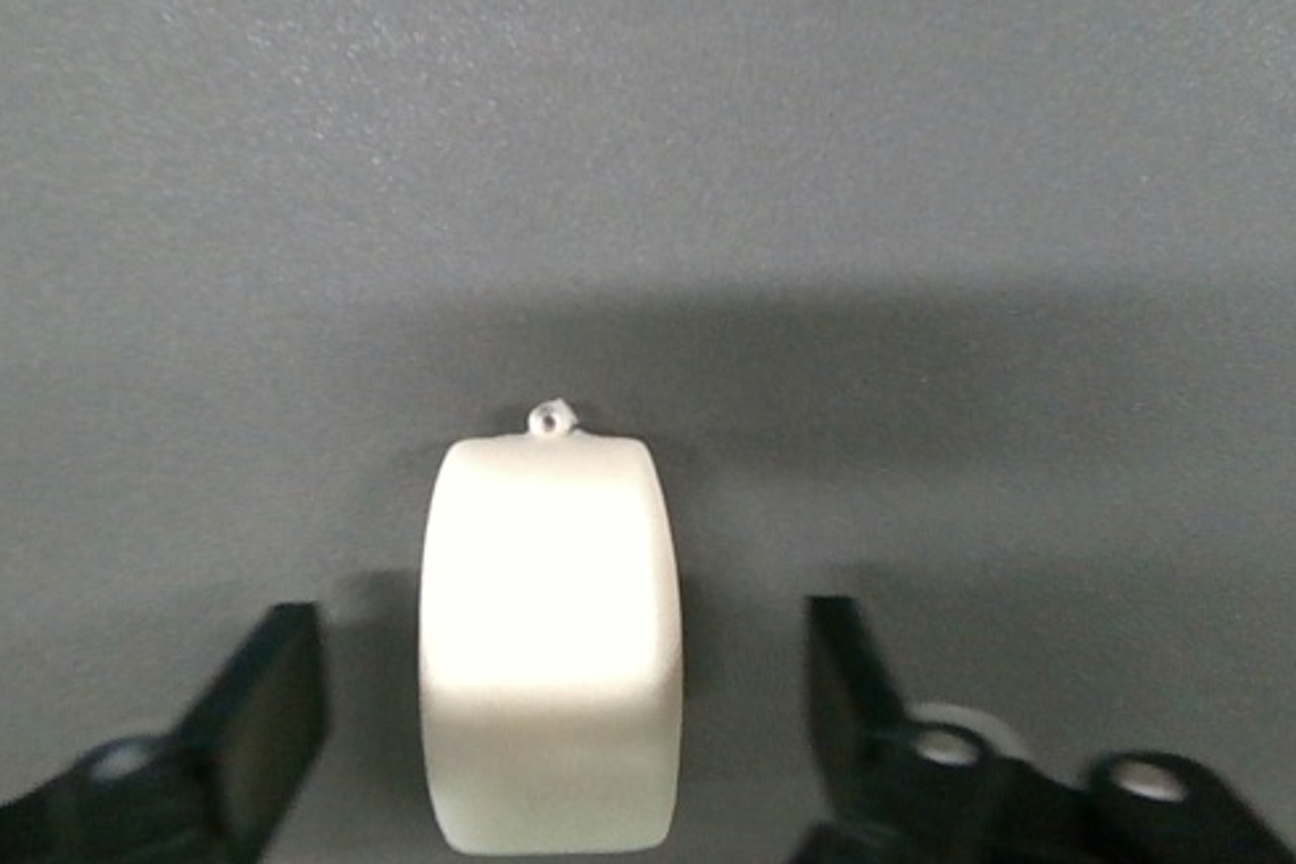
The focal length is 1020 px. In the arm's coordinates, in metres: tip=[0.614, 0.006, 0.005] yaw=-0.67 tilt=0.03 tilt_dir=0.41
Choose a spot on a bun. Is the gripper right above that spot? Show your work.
Bun: at (551, 638)
Where the gripper would land: (568, 681)
Offset right in the image: about 0.000 m
Offset up in the image: about 0.019 m
Image right, in the arm's axes = (cos(yaw), sin(yaw)) = (cos(-0.67), sin(-0.67)) = (0.784, -0.621)
Image up, in the arm's axes = (-sin(yaw), cos(yaw)) = (0.621, 0.784)
Move = offset right * image right + offset up * image up = 0.000 * (0.784, -0.621) + 0.019 * (0.621, 0.784) = (0.012, 0.015) m
Goal = tip + move = (0.614, 0.006) + (0.012, 0.015) = (0.626, 0.021) m
Distance to move = sqrt(0.012^2 + 0.015^2) = 0.019 m
Lined up (within 0.02 m)? 0.019 < 0.02, so yes
